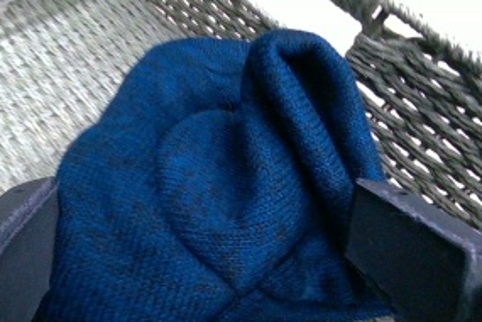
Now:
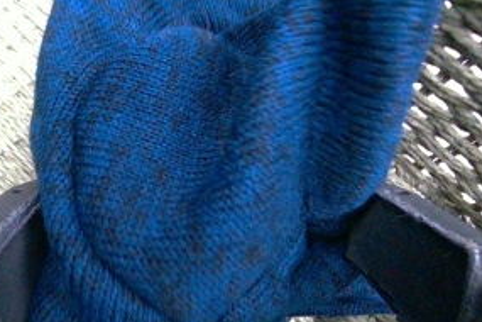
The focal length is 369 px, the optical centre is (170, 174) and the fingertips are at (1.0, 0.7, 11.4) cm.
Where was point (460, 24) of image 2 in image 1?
[432, 109]
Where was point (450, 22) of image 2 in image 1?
[426, 107]
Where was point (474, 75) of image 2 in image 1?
[446, 146]
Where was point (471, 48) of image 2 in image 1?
[441, 126]
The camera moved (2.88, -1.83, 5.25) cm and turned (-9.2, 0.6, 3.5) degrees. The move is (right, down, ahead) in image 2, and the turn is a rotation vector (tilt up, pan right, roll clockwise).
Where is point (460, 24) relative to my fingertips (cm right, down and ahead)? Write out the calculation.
In image 1: (432, 109)
Lens distortion: small
Corrected for the turn = (432, 109) rotated by (9.2, -0.6, -3.5) degrees = (432, 30)
Shift in x = 432 - 460 = -28 px
Pixels from centre = 432 - 170 = 262 px
Depth = (focal length * move right - pixels from centre * move ahead) / shift = (369 * 2.88 - 262 * 5.25) / (-28) = (1062.72 - 1375.5) / (-28) = -312.78 / (-28) = 11.2 cm
Right of the camera ~ 8.9 cm
Down from the camera ~ -4.6 cm
From the fingertips = (right, down, depth) - fingertips = (8.9, -4.6, 11.2) - (1.0, 0.7, 11.4) = (7.9, -5.3, -0.2) cm
Between the fingers? no
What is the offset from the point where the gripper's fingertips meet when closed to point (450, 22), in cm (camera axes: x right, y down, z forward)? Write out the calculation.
In image 1: (426, 107)
Lens distortion: small
Corrected for the turn = (426, 107) rotated by (9.2, -0.6, -3.5) degrees = (426, 28)
Shift in x = 426 - 450 = -24 px
Pixels from centre = 426 - 170 = 256 px
Depth = (focal length * move right - pixels from centre * move ahead) / shift = (369 * 2.88 - 256 * 5.25) / (-24) = (1062.72 - 1344) / (-24) = -281.28 / (-24) = 11.7 cm
Right of the camera = (x - centre x) * depth / focal length = (450 - 170) * 11.7 / 369 = 8.9 cm
Down from the camera = (y - centre y) * depth / focal length = (22 - 174) * 11.7 / 369 = -4.8 cm
From the fingertips = (right, down, depth) - fingertips = (8.9, -4.8, 11.7) - (1.0, 0.7, 11.4) = (7.9, -5.5, 0.3) cm
Between the fingers? no
